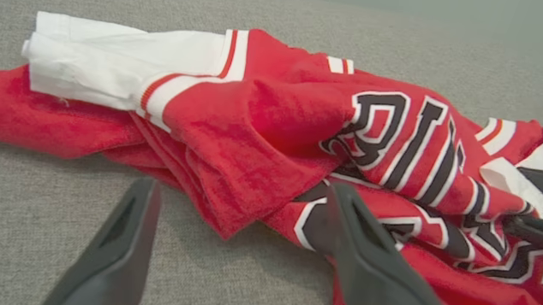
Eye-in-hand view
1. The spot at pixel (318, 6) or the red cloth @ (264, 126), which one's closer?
the red cloth @ (264, 126)
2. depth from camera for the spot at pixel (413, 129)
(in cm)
17.2 centimetres
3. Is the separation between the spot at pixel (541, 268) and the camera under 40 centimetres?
yes
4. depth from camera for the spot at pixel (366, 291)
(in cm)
8.6 centimetres
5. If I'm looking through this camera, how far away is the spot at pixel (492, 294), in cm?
17.5 centimetres
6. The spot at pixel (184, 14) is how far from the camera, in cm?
28.8 centimetres
